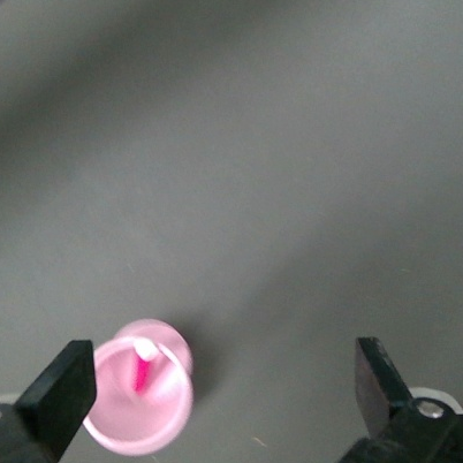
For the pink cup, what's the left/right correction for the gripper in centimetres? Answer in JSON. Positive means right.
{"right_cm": -9.5}
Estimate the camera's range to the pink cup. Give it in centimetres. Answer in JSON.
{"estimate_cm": 41.6}
